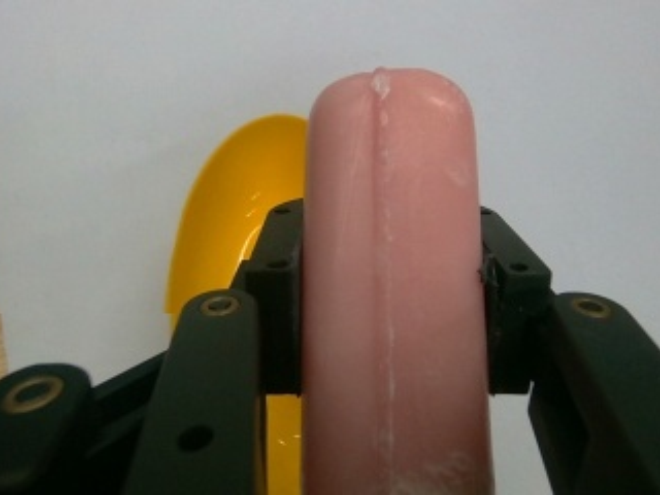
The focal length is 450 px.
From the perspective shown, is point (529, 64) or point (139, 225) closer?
point (139, 225)

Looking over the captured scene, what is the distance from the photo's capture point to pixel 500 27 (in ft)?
0.83

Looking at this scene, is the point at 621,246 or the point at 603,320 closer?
the point at 603,320

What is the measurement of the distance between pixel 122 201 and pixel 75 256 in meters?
0.03

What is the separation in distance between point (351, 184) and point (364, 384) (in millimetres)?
34

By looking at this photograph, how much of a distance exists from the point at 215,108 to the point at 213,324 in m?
0.18

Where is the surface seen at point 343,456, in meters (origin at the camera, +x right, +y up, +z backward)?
(0.002, -0.034, -0.072)

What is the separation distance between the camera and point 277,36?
24.0cm

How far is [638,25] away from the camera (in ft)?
0.86

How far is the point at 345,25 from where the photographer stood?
24.6 cm

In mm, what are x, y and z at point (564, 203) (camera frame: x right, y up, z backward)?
(118, 22, -220)

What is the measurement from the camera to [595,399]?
5.7 cm

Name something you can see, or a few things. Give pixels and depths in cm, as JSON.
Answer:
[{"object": "pale counter", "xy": [636, 124], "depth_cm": 23.9}]

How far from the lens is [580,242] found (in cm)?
21.4

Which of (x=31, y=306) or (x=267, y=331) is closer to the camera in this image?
(x=267, y=331)

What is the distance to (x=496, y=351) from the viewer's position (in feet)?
0.26

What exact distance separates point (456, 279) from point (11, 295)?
0.19 meters

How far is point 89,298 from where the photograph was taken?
19.3 cm
